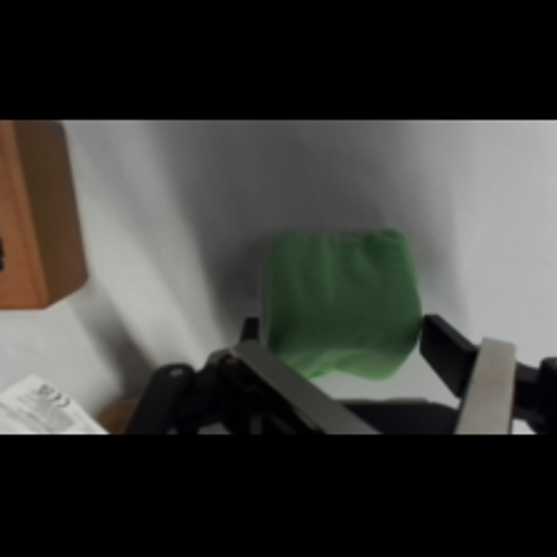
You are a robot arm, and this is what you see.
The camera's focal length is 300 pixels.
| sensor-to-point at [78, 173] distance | 6.2 in |
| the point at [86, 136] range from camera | 6.0 in |
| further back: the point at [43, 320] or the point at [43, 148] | The point at [43, 320] |
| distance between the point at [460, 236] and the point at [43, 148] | 8.5 in |
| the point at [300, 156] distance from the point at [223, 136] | 1.6 in |
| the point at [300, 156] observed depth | 6.2 in |
